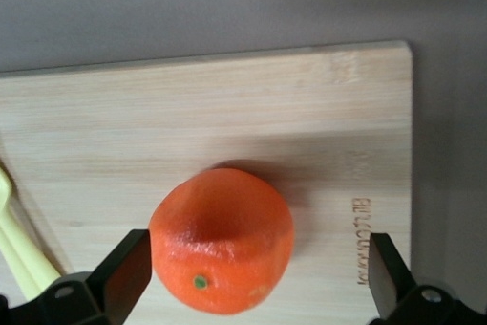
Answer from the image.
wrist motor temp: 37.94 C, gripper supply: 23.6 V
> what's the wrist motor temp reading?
37.94 C
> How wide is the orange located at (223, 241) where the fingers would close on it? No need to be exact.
The estimated width of the orange located at (223, 241) is 72 millimeters.
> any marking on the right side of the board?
Yes, there's brown lettering running vertically along the board near its right edge.
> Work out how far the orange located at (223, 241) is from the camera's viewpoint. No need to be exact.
The camera sees the orange located at (223, 241) at a depth of 169 millimeters.
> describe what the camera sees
An orange citrus fruit sits on a light wooden board between two dark gripper fingers, with a pale yellow-green utensil at the left and a grey surface behind.
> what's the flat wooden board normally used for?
It's normally used as a surface for cutting and preparing food.
